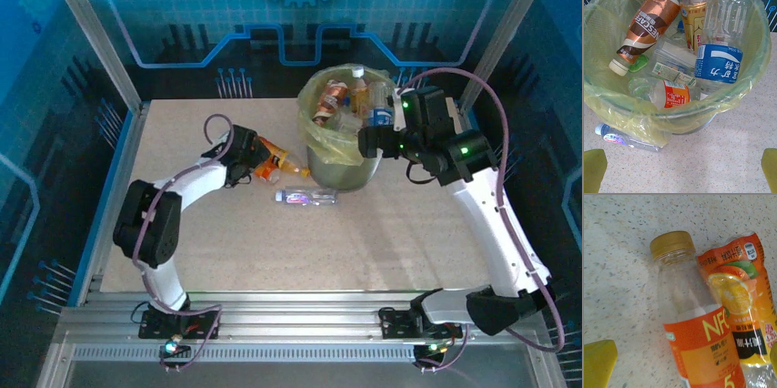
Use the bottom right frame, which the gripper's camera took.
Query: Report the depth value at the gold cap at [673, 245].
Result: 13.0 centimetres
Query: Which object lies further away from the lens, the surface at [736, 252] or the surface at [638, 365]?
Result: The surface at [638, 365]
Query: quick q: the surface at [624, 256] under 40 centimetres from the cam? Write 1 for yes and 0 for no.
Result: 1
Query: So which is further, the surface at [696, 367] or the surface at [767, 212]?
Result: The surface at [767, 212]
Query: How far does the surface at [664, 337] lie from the point of view of this shot?
Result: 16.7 centimetres
Query: depth from camera for the surface at [666, 225]
Result: 17.2 centimetres
